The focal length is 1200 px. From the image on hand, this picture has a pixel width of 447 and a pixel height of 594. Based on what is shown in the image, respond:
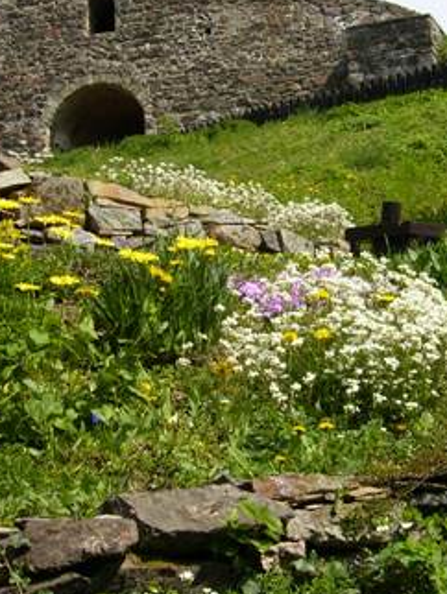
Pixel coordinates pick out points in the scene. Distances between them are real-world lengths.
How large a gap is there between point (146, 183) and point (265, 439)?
776 centimetres

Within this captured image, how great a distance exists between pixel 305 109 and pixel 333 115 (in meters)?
0.88

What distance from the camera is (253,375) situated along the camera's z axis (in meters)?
7.35

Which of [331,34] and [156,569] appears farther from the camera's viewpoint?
[331,34]

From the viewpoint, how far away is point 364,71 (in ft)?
68.6

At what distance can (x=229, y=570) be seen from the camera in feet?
17.5

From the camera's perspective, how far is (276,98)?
2249 centimetres

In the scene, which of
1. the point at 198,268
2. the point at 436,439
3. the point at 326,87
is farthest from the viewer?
the point at 326,87

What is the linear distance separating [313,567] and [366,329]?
275 centimetres

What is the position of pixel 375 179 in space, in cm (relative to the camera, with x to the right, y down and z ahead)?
(195, -151, 1542)

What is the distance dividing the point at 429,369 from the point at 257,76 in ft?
52.4

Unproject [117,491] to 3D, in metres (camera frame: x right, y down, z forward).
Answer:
(-0.51, 0.94, 5.82)

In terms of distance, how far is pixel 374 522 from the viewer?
5.44 metres

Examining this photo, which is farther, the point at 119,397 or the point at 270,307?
the point at 270,307

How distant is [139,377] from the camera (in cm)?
711

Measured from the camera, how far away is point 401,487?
577 cm

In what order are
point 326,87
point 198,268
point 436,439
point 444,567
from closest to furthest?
point 444,567, point 436,439, point 198,268, point 326,87

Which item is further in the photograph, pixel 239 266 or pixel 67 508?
pixel 239 266

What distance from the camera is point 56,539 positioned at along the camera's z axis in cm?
503

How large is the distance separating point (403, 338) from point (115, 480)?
2.46 m

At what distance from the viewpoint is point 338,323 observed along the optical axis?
7.88 m

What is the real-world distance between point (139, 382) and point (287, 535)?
6.42 feet

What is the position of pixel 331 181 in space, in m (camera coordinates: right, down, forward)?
(1.40, -1.50, 15.58)
